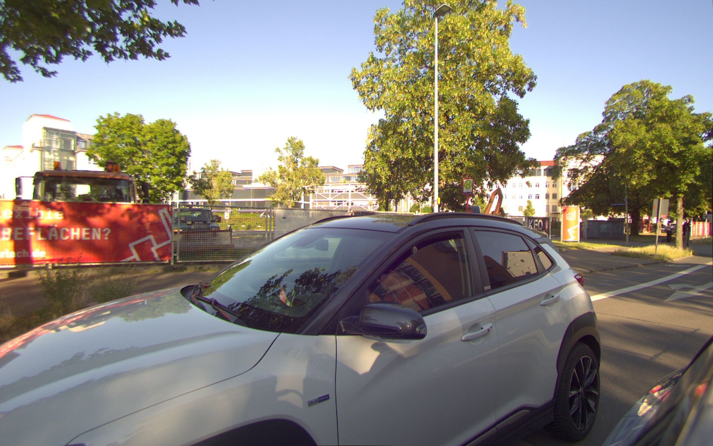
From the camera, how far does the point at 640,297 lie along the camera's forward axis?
7.80m

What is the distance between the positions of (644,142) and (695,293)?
51.0ft

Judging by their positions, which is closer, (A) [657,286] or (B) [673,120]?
(A) [657,286]

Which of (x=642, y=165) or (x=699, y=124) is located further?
(x=642, y=165)

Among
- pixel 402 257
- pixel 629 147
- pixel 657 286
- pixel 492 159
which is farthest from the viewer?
pixel 629 147

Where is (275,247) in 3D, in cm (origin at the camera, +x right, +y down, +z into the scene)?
(-52, 19, 250)

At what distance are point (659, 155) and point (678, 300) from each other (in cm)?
1801

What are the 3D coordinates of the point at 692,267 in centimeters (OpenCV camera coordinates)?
(1282, 177, 1386)

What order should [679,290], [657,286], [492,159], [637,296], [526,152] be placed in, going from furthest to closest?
[492,159] → [526,152] → [657,286] → [679,290] → [637,296]

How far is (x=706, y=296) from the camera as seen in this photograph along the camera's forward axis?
26.3 feet

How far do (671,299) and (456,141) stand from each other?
9685mm

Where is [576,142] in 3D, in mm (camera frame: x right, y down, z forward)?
(24077, -7863, 39545)

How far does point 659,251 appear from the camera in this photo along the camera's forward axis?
60.3ft

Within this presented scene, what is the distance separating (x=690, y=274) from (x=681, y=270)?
4.52 ft

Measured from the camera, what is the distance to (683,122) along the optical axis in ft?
62.5

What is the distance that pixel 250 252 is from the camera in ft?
9.07

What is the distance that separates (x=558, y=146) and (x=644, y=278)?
33703 millimetres

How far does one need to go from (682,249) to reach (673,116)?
7.20m

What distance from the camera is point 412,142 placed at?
1633 cm

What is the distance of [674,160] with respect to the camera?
817 inches

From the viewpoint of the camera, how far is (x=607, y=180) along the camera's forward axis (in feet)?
121

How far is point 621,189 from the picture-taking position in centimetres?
3320
